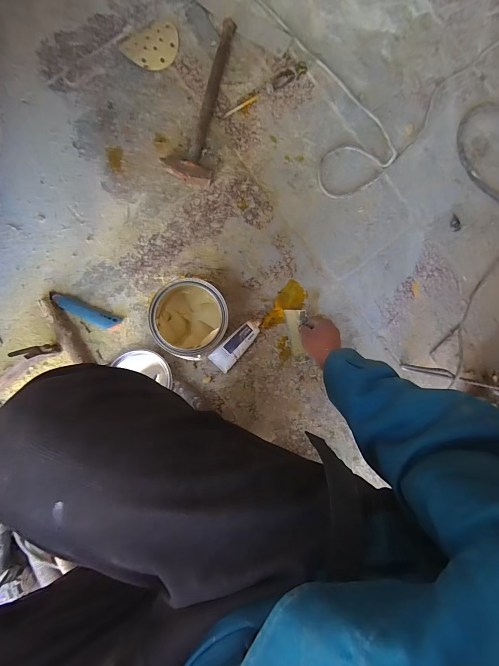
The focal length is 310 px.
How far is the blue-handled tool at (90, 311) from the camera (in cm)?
70.0
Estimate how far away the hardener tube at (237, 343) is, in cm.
73.1
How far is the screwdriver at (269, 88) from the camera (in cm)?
76.0
